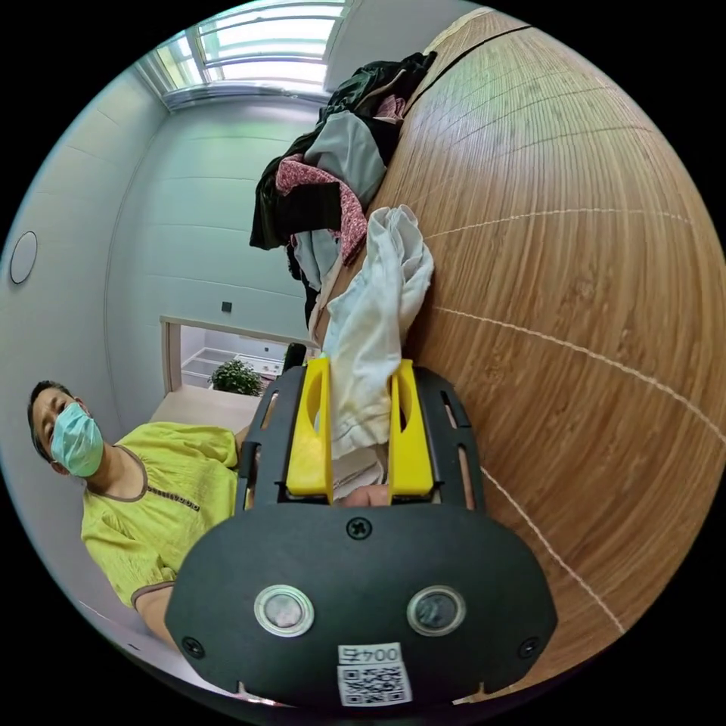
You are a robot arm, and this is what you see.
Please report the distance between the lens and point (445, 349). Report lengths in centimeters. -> The camera is 14.3 centimeters from point (445, 349).
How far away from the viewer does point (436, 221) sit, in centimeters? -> 17.4 centimeters.
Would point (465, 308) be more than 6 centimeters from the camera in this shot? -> Yes.
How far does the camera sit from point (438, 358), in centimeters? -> The camera is 14.8 centimeters from point (438, 358).
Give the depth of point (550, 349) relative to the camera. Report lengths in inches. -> Estimated at 2.8 inches.
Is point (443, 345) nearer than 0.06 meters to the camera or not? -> No.
